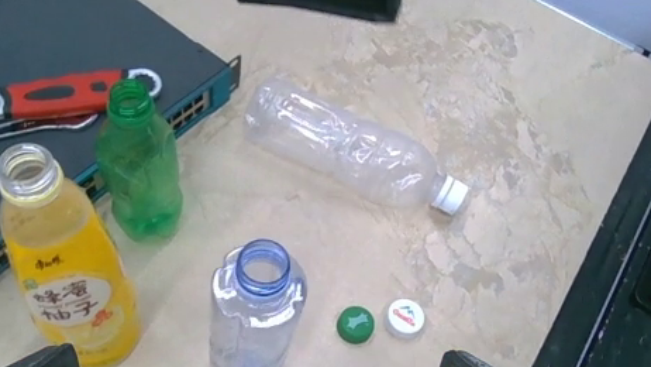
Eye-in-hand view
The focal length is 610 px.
Input: If a cursor moved straight across the picture from left to right, would it pass the orange-yellow bottle at <69, 271> before the dark green round screw cap at <355, 321>?
Output: yes
Input: If I poke the right side of the orange-yellow bottle at <69, 271>, as seen in the image, does it move closer to the dark green round screw cap at <355, 321>?
Output: no
